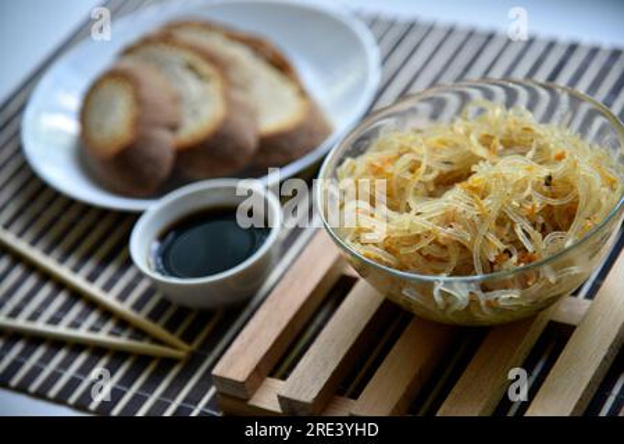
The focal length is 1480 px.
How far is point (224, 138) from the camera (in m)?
0.846
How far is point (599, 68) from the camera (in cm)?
85.1
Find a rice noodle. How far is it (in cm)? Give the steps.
Position in the image: (480, 193)
Endpoints: (343, 210), (621, 176)
Span in the image = √((621 − 343)² + (210 − 176)²) = 280 px
Actual span ≈ 13.0 cm
Depth = focal length × actual span ÷ span in the image = 1480 × 13.0 ÷ 280 = 68.7 cm
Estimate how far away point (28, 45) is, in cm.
106.8
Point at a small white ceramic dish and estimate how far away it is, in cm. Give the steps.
Position in the image: (218, 282)
Endpoints: (132, 257), (278, 229)
Span in the image = √((278 − 132)² + (257 − 229)²) = 149 px
Actual span ≈ 7.8 cm
Depth = focal length × actual span ÷ span in the image = 1480 × 7.8 ÷ 149 = 77.5 cm
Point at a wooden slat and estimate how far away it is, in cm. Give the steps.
Position in the image: (278, 319)
Endpoints: (224, 393), (332, 244)
Span in the image = √((332 − 224)² + (393 − 244)²) = 184 px
Actual span ≈ 9.3 cm
Depth = focal length × actual span ÷ span in the image = 1480 × 9.3 ÷ 184 = 74.8 cm
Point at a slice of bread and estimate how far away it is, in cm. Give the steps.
Position in the image: (263, 90)
Endpoints: (196, 21), (312, 149)
Span in the image = √((312 − 196)² + (149 − 21)²) = 173 px
Actual span ≈ 10.3 cm
Depth = focal length × actual span ÷ span in the image = 1480 × 10.3 ÷ 173 = 88.1 cm
